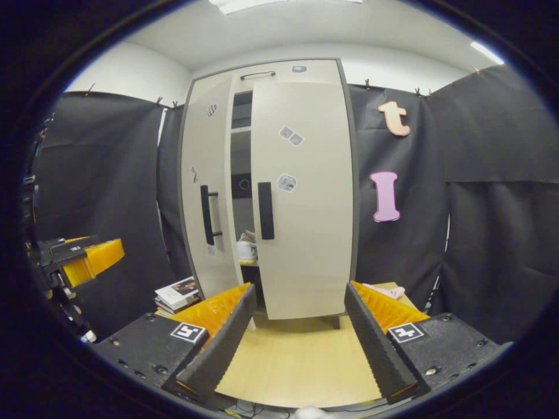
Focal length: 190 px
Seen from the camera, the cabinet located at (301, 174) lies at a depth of 43.1cm.
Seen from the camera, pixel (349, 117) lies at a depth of 41.0cm.
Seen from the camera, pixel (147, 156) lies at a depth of 93.7cm.
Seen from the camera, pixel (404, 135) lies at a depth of 82.6cm.
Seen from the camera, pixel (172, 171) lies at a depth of 104.3cm.
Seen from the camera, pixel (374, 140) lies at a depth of 89.1cm.
